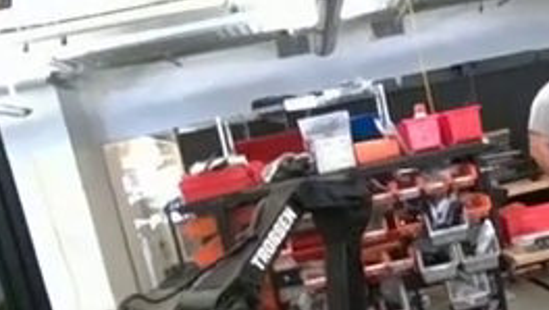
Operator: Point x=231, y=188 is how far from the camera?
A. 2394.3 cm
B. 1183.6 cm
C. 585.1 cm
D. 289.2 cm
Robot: D
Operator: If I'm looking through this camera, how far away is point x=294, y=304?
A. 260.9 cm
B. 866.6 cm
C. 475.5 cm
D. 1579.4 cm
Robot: A
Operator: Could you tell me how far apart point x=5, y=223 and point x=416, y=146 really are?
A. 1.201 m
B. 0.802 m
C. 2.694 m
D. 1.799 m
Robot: D
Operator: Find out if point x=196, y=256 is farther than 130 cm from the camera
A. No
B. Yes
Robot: B
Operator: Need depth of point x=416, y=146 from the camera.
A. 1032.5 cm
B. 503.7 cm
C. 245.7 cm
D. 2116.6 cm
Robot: C
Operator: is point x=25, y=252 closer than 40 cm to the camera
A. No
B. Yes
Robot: A
